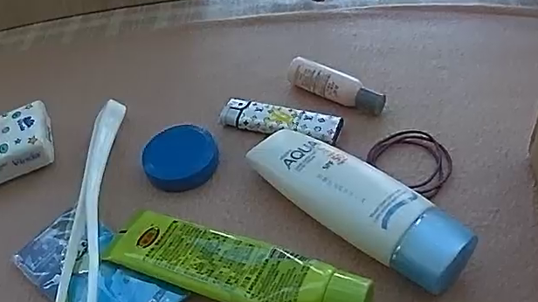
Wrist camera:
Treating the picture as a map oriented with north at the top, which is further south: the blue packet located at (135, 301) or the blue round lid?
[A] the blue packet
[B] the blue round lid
A

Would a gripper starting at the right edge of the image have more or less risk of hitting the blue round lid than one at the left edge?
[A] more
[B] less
B

